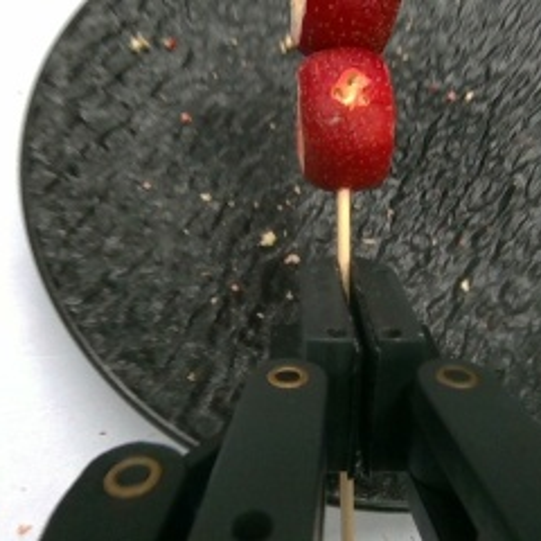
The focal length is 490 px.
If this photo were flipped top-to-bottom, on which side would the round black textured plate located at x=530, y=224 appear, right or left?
right
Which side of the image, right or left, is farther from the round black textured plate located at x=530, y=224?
left
